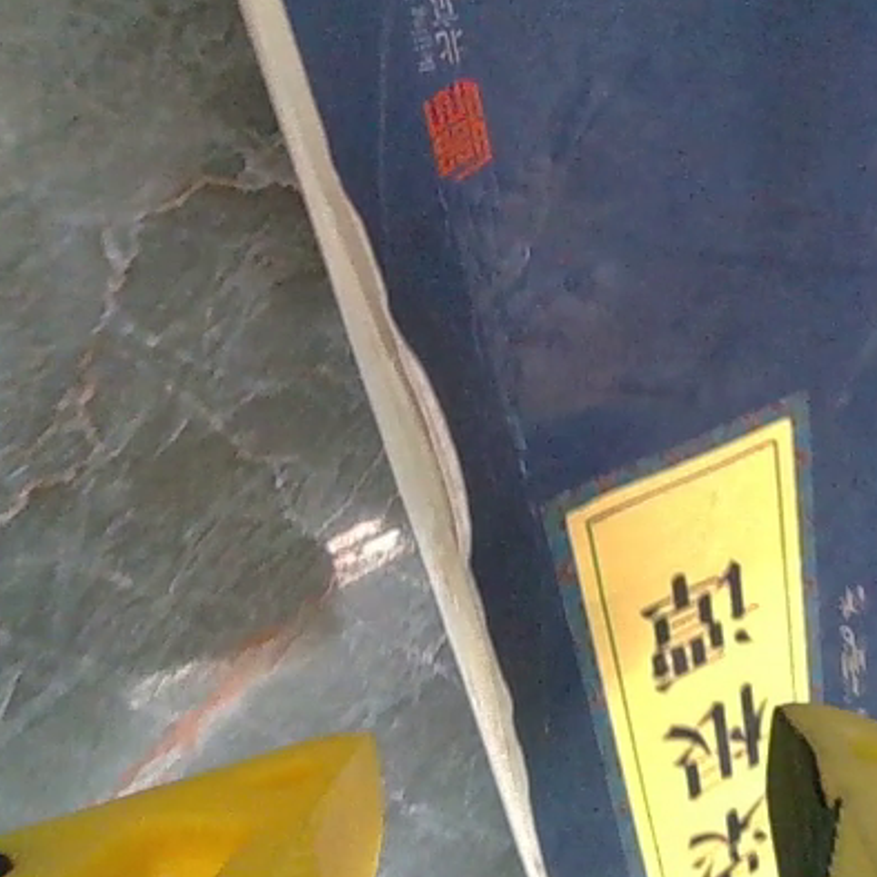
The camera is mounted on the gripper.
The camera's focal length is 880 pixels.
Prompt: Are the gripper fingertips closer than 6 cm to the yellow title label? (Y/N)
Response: Y

